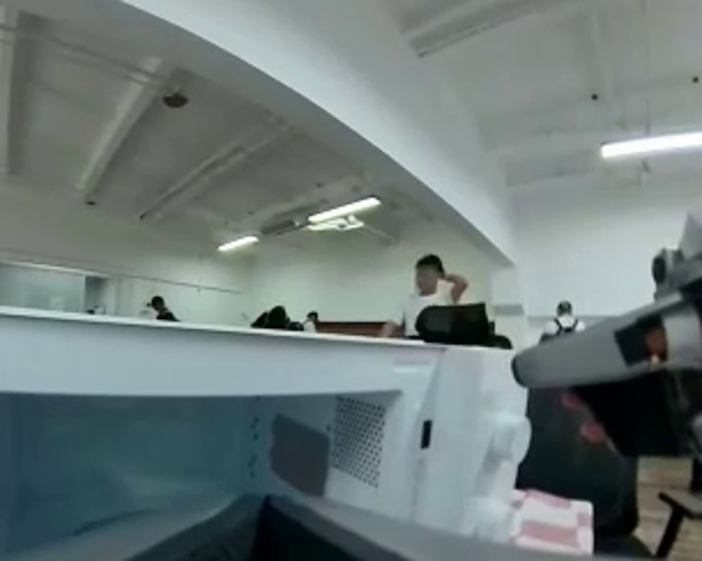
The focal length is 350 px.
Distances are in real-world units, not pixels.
Pixel (185, 226) lies at a distance from pixel (311, 217) of about 2.4m.
Checking pixel (178, 33) against pixel (185, 226), the one with less depth is pixel (178, 33).
In the depth comparison of pixel (387, 235) and pixel (1, 343), the closer one is pixel (1, 343).
